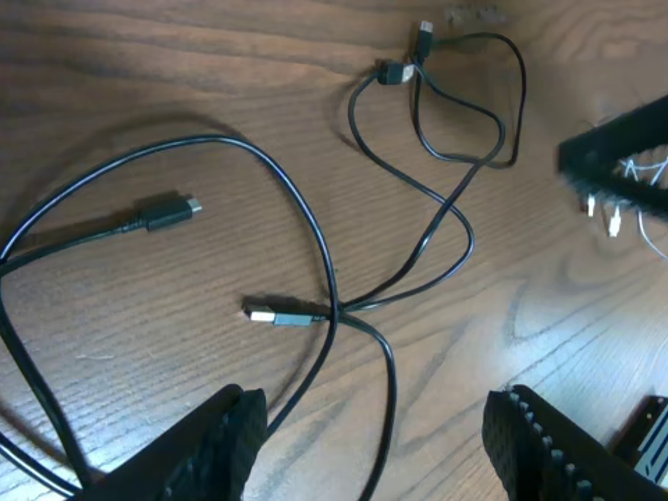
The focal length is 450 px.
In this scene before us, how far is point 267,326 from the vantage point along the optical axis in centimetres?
24.5

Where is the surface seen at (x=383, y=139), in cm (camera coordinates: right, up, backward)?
(3.3, 7.4, -30.0)

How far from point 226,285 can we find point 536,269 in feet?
0.91

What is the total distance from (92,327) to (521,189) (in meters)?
0.33

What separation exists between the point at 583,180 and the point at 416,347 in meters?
0.16

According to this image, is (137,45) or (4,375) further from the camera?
(137,45)

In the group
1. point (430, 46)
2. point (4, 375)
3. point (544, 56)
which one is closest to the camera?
point (4, 375)

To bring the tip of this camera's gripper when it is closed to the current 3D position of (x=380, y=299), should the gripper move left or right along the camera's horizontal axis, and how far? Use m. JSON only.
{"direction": "right", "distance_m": 0.022}

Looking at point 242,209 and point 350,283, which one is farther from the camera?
point 350,283

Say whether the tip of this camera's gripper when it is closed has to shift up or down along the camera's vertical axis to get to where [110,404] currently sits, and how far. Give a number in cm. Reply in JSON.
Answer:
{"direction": "down", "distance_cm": 3.2}

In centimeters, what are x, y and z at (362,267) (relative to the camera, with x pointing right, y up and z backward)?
(1.8, -1.1, -28.1)

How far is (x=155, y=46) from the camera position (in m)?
0.23

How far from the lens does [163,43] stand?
0.23m

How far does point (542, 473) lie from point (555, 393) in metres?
0.38

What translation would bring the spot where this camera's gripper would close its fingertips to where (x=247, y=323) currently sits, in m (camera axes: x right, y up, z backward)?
(-0.052, -0.004, -0.144)

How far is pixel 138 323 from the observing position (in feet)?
0.69

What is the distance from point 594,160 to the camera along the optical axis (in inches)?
7.26

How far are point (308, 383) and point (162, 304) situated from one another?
87 mm

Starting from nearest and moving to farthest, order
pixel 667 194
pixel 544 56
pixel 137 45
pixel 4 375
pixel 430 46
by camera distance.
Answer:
pixel 667 194
pixel 4 375
pixel 137 45
pixel 430 46
pixel 544 56

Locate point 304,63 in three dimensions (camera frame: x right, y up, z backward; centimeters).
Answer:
(-1.7, 11.1, -27.1)

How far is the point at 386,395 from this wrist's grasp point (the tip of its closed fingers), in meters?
0.20

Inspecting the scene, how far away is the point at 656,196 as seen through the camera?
0.547 feet

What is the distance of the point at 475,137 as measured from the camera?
13.89 inches

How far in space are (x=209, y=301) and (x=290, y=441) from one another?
0.09m

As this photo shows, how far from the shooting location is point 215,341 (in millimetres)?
229

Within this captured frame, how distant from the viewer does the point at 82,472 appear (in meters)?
0.19

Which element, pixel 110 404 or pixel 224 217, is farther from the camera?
pixel 224 217
